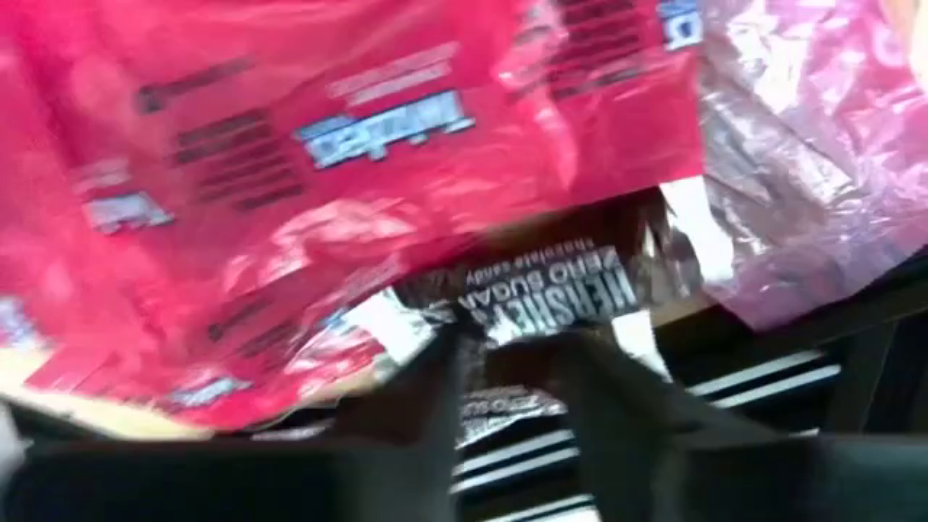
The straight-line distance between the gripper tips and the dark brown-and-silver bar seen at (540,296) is 0.7 inches.
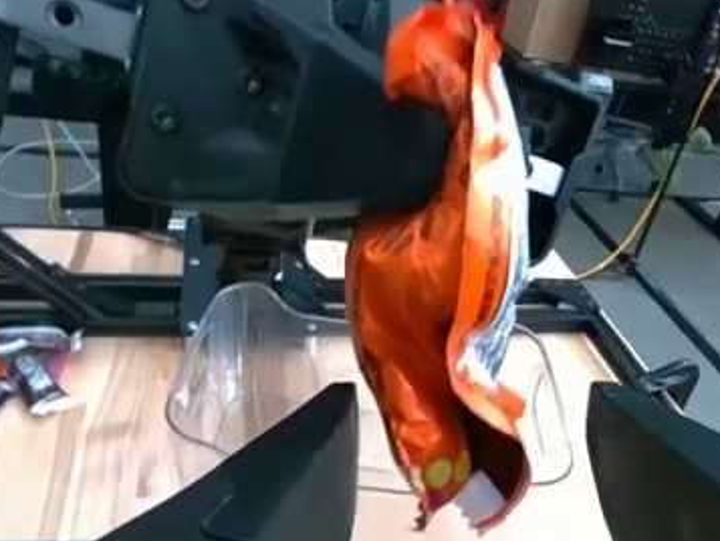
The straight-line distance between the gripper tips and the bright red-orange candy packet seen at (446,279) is 1.0 inches.
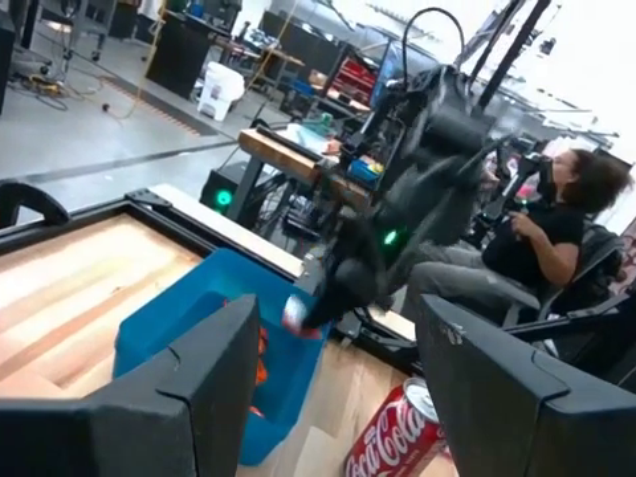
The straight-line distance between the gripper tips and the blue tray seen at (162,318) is 16.7 inches.
